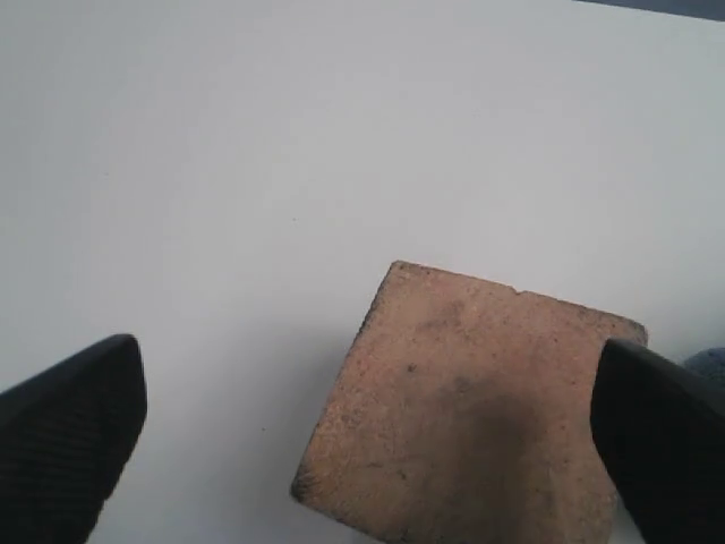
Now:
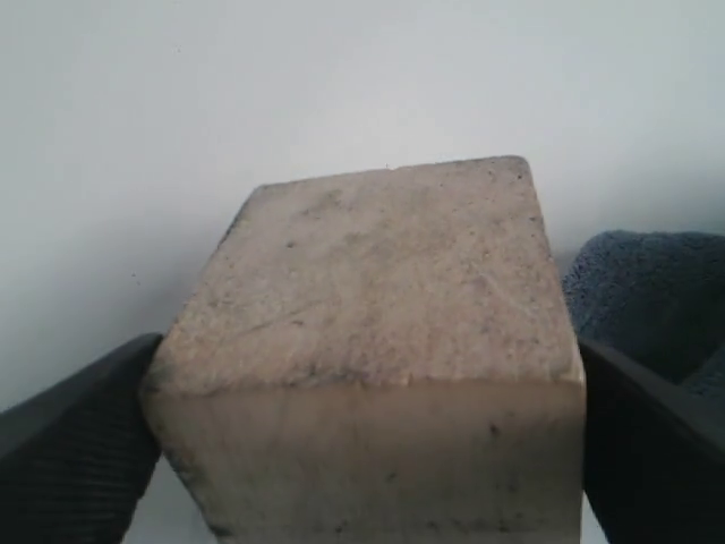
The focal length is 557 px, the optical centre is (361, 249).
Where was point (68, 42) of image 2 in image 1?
[206, 226]
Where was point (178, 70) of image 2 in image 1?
[292, 237]
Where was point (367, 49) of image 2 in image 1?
[454, 192]
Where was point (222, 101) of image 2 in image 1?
[329, 259]
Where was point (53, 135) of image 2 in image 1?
[197, 307]
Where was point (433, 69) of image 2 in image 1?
[520, 202]
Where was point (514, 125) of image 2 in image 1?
[611, 247]
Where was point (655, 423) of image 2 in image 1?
on the gripper
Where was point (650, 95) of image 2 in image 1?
out of view
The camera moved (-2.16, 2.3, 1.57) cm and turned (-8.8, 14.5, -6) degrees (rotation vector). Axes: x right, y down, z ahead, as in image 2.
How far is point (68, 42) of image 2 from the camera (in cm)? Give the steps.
Same point in image 1: (206, 226)
Lens distortion: small
Without the rotation = (206, 226) rotated by (8.8, -14.5, 6) degrees = (42, 105)
Shift in y = 105 − 42 = 63 px
Pixels from centre = 105 − 249 = -144 px
Depth = (focal length × move down − pixels from centre × move ahead) / shift = (557 × 2.3 − (-144) × 1.57) / 63 = (1281.1 − (-226.08)) / 63 = 1507.18 / 63 = 23.9 cm
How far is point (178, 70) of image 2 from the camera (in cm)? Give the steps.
Same point in image 1: (292, 237)
Lens distortion: small
Without the rotation = (292, 237) rotated by (8.8, -14.5, 6) degrees = (145, 131)
Shift in y = 131 − 70 = 61 px
Pixels from centre = 131 − 249 = -118 px
Depth = (focal length × move down − pixels from centre × move ahead) / shift = (557 × 2.3 − (-118) × 1.57) / 61 = (1281.1 − (-185.26)) / 61 = 1466.36 / 61 = 24.0 cm
